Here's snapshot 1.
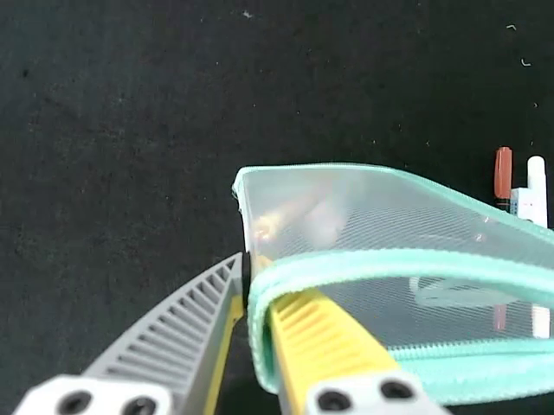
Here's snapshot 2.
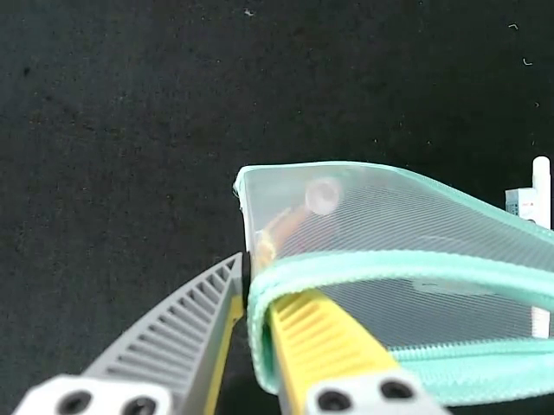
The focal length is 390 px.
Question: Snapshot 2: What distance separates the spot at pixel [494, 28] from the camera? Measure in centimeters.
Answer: 31.6 centimeters

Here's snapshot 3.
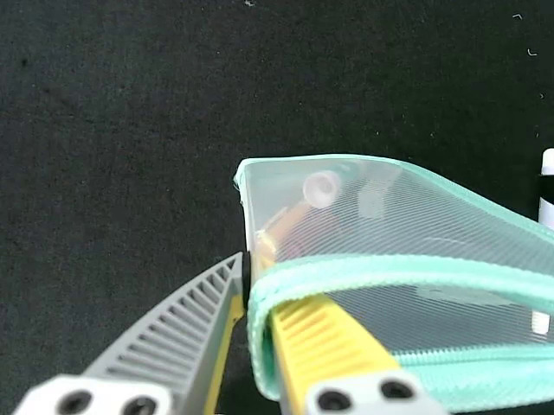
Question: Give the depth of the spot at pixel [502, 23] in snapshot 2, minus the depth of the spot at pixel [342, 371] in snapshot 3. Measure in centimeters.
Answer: 23.5 centimeters

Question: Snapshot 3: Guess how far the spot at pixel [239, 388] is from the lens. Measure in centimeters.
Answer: 28.8 centimeters

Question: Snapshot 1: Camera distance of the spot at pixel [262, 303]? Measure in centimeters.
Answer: 11.3 centimeters

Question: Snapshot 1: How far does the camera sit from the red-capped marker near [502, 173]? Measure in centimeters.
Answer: 31.1 centimeters

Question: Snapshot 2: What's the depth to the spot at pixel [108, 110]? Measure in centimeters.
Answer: 28.8 centimeters

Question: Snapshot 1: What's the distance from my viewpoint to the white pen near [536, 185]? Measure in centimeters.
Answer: 30.9 centimeters

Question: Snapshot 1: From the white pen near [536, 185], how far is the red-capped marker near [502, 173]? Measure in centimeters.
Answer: 2.7 centimeters

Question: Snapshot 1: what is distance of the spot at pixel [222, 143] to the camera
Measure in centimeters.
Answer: 29.4 centimeters

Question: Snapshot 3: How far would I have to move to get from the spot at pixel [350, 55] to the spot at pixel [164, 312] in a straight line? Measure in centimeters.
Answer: 25.6 centimeters

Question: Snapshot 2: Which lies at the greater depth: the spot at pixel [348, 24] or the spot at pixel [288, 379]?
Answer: the spot at pixel [348, 24]

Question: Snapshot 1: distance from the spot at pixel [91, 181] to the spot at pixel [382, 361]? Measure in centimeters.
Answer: 25.5 centimeters

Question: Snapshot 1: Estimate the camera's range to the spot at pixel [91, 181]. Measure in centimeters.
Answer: 28.5 centimeters

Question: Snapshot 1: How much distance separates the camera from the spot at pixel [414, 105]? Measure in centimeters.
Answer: 30.9 centimeters

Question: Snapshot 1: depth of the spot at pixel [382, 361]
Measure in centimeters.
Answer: 8.6 centimeters

